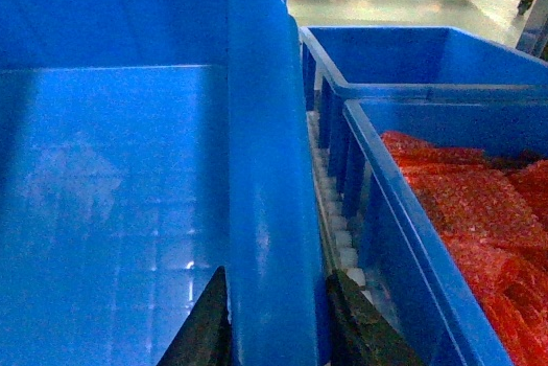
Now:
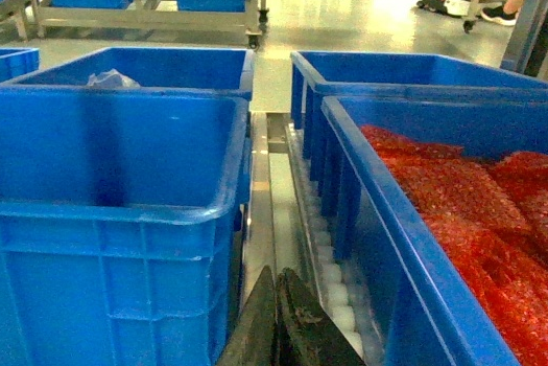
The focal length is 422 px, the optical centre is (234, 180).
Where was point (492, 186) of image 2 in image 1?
[515, 199]
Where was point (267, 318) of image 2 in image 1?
on the gripper
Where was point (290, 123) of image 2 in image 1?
hidden
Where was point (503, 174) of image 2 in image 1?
[525, 181]
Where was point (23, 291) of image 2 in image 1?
hidden
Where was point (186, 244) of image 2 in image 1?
hidden
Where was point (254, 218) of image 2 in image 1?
hidden
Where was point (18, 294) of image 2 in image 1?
hidden
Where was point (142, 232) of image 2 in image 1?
hidden
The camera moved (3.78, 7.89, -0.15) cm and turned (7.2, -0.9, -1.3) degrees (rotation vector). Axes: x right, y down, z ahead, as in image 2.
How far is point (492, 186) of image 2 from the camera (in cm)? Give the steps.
In image 1: (515, 199)
Lens distortion: small
With the camera's turn undone = (515, 199) rotated by (-7.2, 0.9, 1.3) degrees = (528, 260)
Disparity in y = 260 − 186 = 74 px
Pixels from centre = 260 − 180 = 80 px
Depth = (focal length × move down − pixels from centre × move ahead) ÷ disparity = (422 × 7.89 − 80 × (-0.15)) ÷ 74 = (3329.58 − (-12)) ÷ 74 = 3341.58 ÷ 74 = 45.2 cm
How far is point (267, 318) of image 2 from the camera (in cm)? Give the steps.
In image 1: it moves with the camera, so can't triangulate
Depth by eye ≈ 8.0 cm
